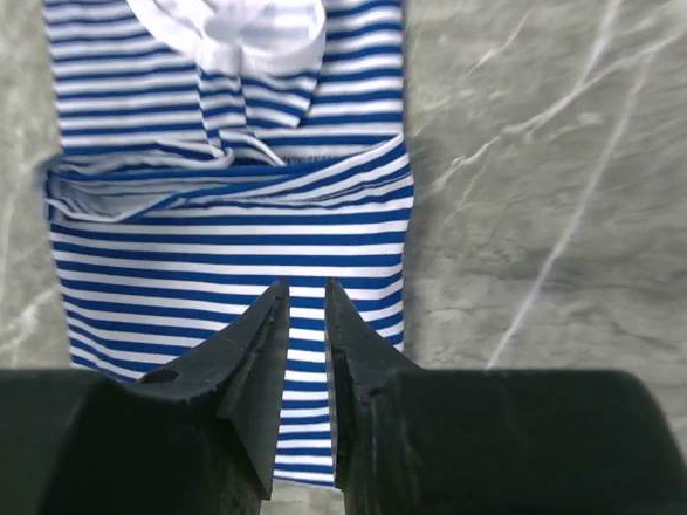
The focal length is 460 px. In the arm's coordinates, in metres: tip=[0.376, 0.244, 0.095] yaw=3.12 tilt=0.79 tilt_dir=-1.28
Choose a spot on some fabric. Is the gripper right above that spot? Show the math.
Fabric: at (233, 160)
Spot straight below the gripper: (356, 256)
Offset right in the picture ~ -0.062 m
Offset up in the picture ~ 0.045 m
Picture right, in the arm's axes = (cos(yaw), sin(yaw)) = (cos(3.12), sin(3.12)) = (-1.000, 0.022)
Picture up, in the arm's axes = (-sin(yaw), cos(yaw)) = (-0.022, -1.000)
Move = offset right * picture right + offset up * picture up = -0.062 * (-1.000, 0.022) + 0.045 * (-0.022, -1.000) = (0.061, -0.046) m
New position = tip + move = (0.376, 0.244) + (0.061, -0.046) = (0.437, 0.198) m
Length of the move = sqrt(0.061**2 + (-0.046)**2) = 0.076 m
Lined up (within 0.02 m)? 0.076 >= 0.02, so no
